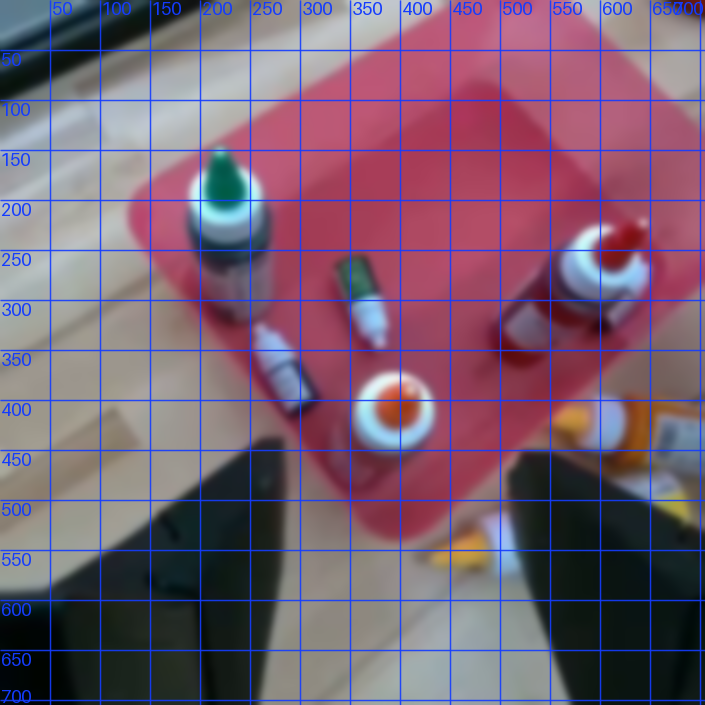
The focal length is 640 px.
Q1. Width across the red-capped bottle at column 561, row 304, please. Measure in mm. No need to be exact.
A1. Around 32 mm across.

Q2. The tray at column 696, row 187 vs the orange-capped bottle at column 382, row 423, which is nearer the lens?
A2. I'd say the orange-capped bottle.

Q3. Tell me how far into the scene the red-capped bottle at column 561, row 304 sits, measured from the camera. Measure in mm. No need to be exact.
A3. Approximately 259 mm.

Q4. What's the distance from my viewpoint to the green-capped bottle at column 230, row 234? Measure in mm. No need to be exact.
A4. Maybe 238 mm.

